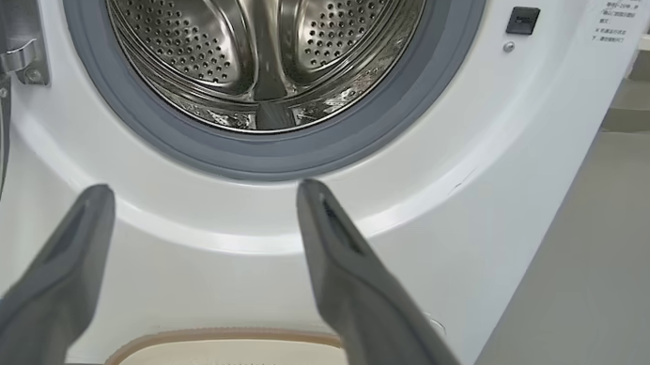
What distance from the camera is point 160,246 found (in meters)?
0.437

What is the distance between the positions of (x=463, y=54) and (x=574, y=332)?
0.530 metres

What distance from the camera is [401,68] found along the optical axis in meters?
0.414

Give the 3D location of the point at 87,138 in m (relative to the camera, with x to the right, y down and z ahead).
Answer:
(-0.202, -0.035, 0.370)

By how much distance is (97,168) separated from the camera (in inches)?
15.28

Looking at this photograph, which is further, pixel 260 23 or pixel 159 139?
pixel 260 23

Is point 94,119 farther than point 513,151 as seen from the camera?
No

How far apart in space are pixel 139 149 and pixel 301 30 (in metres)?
0.351

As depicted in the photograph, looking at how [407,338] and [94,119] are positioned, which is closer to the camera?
[407,338]

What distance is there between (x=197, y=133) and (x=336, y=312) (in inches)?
13.30

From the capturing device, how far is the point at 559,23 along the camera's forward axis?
39.0 cm

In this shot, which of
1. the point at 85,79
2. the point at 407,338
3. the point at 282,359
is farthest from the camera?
the point at 282,359

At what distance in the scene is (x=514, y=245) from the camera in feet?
1.680

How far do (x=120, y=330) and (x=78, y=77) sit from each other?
0.296 m

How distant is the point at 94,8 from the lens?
1.011 feet

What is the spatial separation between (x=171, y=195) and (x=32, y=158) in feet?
0.421

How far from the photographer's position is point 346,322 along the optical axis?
0.091 meters

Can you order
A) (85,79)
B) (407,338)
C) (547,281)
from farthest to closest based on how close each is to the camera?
1. (547,281)
2. (85,79)
3. (407,338)

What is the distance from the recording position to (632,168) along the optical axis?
1215mm

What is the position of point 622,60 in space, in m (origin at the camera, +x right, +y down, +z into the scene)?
(0.230, -0.098, 0.407)

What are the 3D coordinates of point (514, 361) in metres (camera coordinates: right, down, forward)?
(0.236, 0.227, 0.698)

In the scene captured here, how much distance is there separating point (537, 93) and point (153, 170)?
0.331m

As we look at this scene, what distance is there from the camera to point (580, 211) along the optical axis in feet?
3.375
